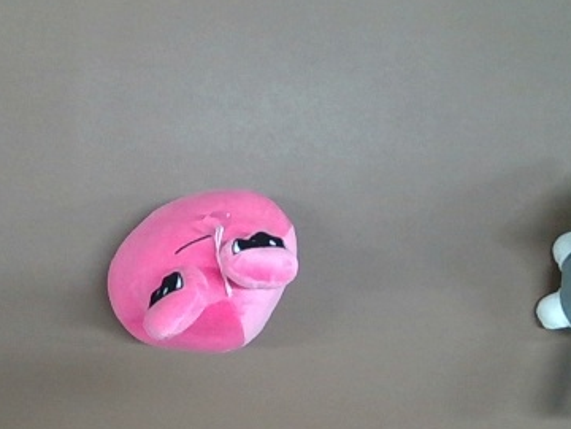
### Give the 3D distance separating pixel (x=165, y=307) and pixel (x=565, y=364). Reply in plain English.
About 494 mm, straight-line.

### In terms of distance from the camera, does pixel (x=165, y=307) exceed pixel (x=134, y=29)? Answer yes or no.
no

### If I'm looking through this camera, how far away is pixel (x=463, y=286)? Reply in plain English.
Maybe 699 mm.

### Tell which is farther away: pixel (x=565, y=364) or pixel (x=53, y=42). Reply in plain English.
The farther one is pixel (x=565, y=364).

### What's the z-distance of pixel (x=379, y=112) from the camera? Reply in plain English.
Around 674 mm.

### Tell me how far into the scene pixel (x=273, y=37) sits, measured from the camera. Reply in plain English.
Close to 650 mm.

